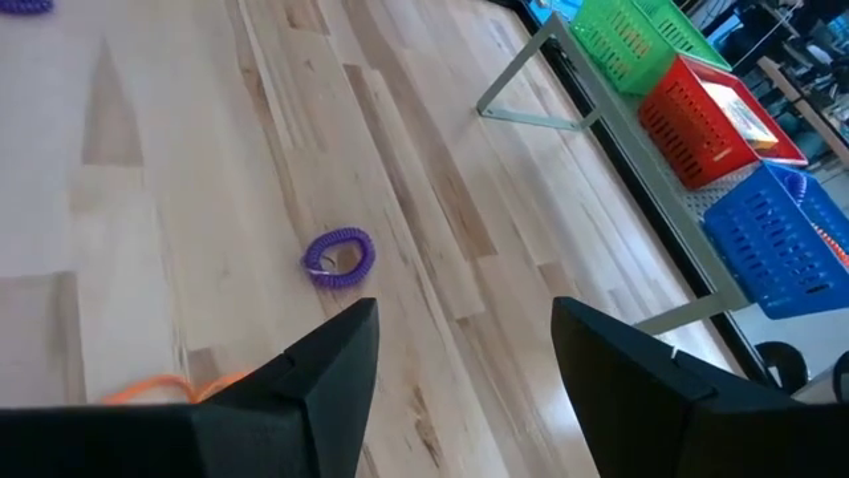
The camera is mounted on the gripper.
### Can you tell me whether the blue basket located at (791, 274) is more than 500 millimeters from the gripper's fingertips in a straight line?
nope

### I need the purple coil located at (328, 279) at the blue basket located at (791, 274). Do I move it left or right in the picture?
right

